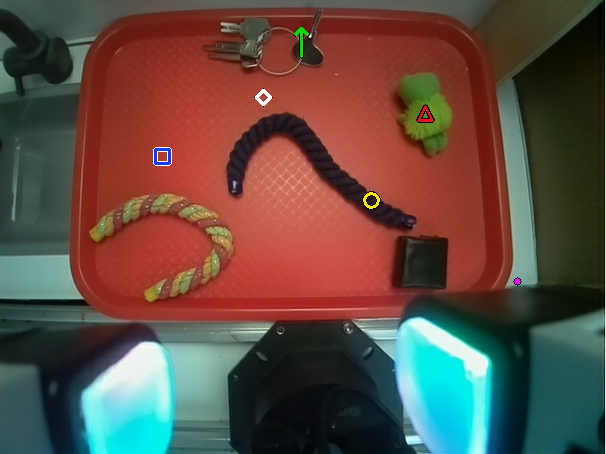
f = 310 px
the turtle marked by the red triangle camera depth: 27.8cm
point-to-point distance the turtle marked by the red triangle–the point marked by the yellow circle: 9.2cm
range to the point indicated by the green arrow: 31.1cm
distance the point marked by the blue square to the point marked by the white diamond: 11.5cm
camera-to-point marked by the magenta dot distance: 30.0cm
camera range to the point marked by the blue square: 30.2cm
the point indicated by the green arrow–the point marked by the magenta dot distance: 33.7cm
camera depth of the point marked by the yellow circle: 28.6cm
